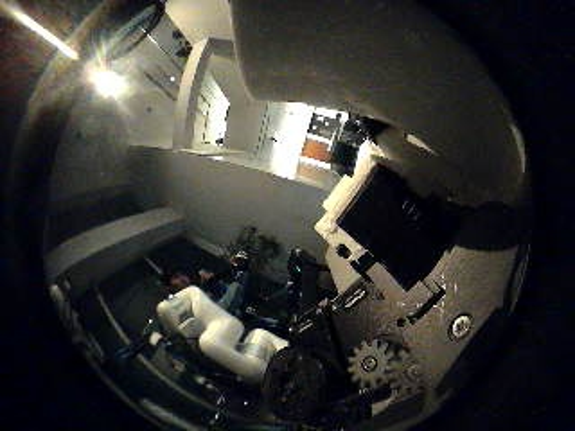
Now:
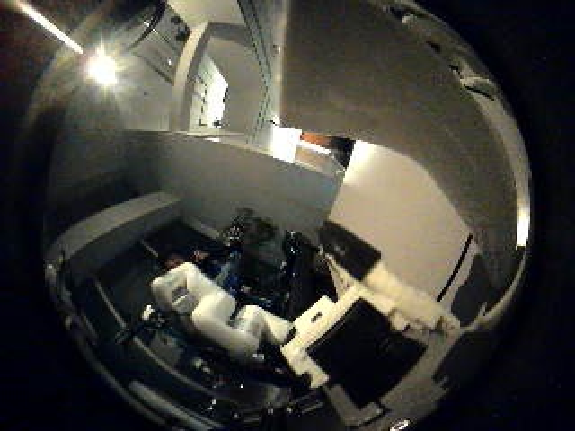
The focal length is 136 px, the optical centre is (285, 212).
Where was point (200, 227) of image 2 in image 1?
[204, 244]
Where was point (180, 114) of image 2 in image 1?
[183, 131]
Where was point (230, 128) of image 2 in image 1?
[232, 146]
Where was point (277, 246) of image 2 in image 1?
[282, 263]
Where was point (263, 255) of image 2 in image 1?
[267, 272]
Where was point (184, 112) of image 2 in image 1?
[187, 129]
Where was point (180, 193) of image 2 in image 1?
[183, 209]
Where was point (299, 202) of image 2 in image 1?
[302, 218]
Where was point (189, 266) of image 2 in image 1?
[194, 290]
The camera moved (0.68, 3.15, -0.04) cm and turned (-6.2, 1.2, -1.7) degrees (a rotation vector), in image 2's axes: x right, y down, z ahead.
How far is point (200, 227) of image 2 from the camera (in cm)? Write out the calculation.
In image 1: (204, 244)
Lens distortion: too large to triangulate
Estimated depth ≈ 282.3 cm
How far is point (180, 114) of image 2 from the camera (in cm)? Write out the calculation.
In image 1: (183, 131)
Lens distortion: too large to triangulate
Estimated depth ≈ 198.8 cm
